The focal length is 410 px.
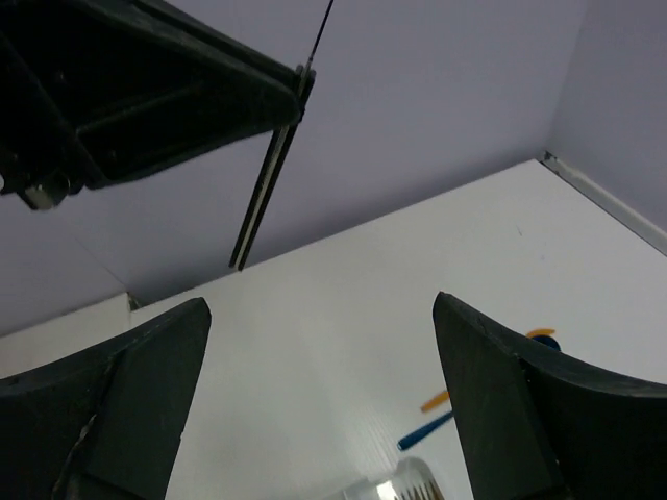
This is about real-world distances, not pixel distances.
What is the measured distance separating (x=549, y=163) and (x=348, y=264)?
1.346 ft

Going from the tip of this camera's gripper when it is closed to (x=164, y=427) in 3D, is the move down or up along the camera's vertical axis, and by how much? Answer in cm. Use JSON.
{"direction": "down", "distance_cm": 2.8}

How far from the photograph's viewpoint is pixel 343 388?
46.3cm

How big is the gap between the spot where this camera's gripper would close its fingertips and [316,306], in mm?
397

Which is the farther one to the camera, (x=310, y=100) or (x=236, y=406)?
(x=310, y=100)

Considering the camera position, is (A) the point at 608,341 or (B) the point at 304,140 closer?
(A) the point at 608,341

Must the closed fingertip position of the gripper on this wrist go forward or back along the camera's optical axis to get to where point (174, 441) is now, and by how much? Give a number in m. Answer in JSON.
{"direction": "back", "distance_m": 0.033}

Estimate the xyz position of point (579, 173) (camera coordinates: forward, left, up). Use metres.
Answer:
(0.676, -0.405, 0.132)

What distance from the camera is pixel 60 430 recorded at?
0.069 meters

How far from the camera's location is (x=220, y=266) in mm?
649

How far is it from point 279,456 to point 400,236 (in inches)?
13.31

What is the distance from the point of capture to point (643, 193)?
0.585 metres

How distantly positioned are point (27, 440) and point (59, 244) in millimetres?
561

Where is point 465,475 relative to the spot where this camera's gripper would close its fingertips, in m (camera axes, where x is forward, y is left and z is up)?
(0.242, -0.129, -0.194)

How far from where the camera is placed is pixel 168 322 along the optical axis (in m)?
0.116

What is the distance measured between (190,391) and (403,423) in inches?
13.75

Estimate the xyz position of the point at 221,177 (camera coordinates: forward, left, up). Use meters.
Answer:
(0.544, 0.151, 0.100)

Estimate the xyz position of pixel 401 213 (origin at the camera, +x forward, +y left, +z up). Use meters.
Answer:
(0.644, -0.103, 0.062)

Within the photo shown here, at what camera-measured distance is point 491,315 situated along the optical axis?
50.6cm

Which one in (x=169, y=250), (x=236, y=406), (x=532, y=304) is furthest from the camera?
(x=169, y=250)

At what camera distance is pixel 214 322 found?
542 millimetres

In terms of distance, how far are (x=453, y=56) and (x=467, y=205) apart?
0.712 ft

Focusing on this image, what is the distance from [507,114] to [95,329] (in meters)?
0.680

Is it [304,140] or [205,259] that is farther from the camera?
[205,259]

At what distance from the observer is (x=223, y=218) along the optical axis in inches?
23.27

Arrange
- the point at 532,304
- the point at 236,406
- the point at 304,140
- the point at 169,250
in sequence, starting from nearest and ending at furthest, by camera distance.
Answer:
the point at 236,406 → the point at 532,304 → the point at 304,140 → the point at 169,250

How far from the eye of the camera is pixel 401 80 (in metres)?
0.539
